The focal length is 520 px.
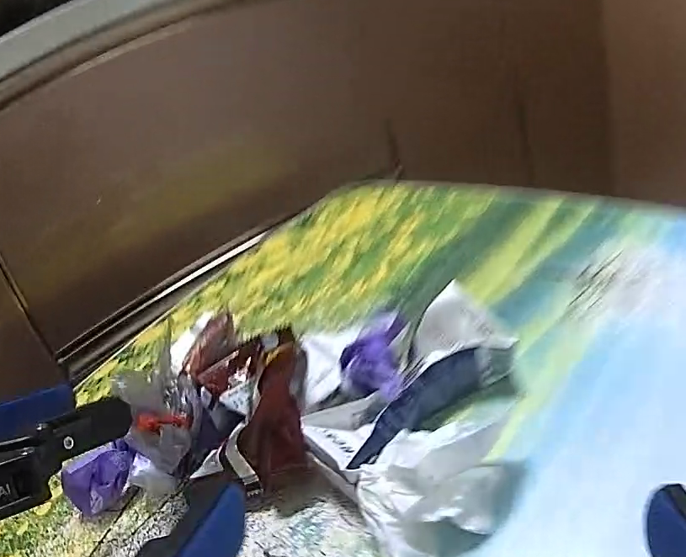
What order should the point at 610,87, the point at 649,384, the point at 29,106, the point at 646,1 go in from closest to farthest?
the point at 649,384 → the point at 29,106 → the point at 646,1 → the point at 610,87

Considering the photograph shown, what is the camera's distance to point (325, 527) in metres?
0.241

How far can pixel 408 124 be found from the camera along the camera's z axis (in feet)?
2.588

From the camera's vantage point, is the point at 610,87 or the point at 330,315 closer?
the point at 330,315

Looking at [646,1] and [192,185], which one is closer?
[192,185]

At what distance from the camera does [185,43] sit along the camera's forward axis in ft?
1.899

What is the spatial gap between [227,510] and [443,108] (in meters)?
0.800

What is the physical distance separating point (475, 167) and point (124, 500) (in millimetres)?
777

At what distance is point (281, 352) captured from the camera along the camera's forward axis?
300 millimetres

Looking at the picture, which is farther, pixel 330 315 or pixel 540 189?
pixel 540 189

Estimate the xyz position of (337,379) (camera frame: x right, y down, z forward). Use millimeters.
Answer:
(-4, 61, 312)

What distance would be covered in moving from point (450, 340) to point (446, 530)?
103 millimetres

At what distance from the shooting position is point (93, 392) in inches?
17.26

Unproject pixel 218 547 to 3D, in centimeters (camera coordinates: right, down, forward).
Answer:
(-2.9, 5.6, 9.8)

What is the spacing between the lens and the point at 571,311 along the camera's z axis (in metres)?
0.326

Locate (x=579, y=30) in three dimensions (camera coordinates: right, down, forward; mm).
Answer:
(460, -536, 917)

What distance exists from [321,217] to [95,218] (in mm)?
281

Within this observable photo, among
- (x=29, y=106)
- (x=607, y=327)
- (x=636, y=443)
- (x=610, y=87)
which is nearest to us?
(x=636, y=443)

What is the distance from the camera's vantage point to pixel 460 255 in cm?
43.4

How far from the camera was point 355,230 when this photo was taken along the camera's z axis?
21.38 inches

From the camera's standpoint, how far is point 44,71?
1.633ft

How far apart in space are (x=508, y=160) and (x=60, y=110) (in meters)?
0.753

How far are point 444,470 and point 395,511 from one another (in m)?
0.029
